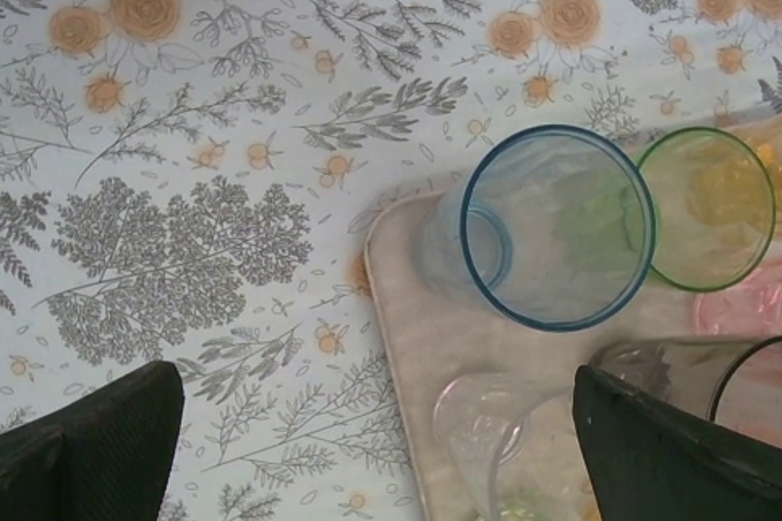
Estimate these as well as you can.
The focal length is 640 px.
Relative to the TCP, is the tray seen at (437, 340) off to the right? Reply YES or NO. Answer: YES
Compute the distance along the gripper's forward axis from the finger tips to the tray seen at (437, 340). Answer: Close to 15 cm.
